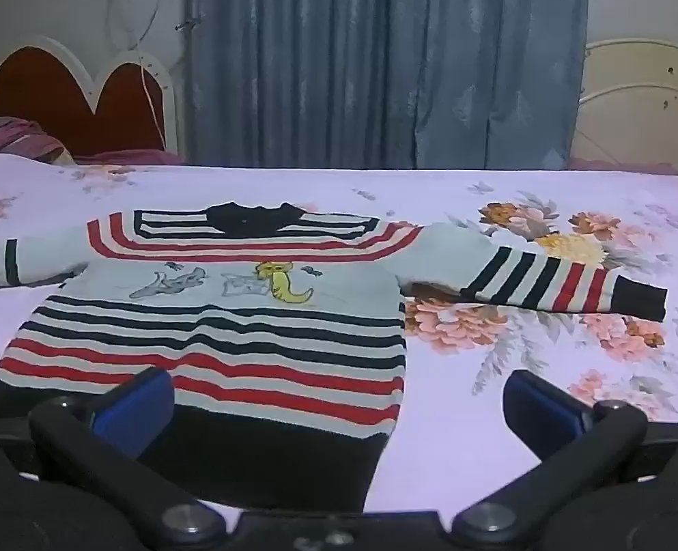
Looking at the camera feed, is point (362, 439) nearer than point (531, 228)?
Yes

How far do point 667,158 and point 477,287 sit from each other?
2011 mm

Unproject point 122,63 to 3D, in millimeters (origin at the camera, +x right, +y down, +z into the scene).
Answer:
(-926, -895, 1893)

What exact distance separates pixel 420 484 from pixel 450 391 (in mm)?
117

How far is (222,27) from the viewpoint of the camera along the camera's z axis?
71.07 inches

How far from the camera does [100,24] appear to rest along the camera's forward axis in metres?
1.843

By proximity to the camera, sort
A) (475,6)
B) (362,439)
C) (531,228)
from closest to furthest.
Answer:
(362,439)
(531,228)
(475,6)

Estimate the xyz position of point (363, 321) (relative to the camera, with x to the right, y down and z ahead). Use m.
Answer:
(0.027, 0.051, 0.556)

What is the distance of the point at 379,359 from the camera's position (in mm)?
497

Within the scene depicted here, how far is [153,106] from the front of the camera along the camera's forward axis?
1968 mm

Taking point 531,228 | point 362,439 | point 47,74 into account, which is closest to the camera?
point 362,439

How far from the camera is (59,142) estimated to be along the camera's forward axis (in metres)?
1.830

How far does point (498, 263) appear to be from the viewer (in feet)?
2.208

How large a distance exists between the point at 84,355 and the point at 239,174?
59.0 cm

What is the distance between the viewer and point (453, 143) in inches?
73.10

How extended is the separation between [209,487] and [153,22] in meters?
2.042

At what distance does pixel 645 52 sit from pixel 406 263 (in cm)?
194.1

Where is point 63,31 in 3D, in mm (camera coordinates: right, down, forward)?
(-1238, -1076, 1845)

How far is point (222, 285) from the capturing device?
626 millimetres

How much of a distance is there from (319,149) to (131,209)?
1.261 m

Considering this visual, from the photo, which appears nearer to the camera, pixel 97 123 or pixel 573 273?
pixel 573 273

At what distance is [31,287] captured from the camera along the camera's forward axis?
612 millimetres
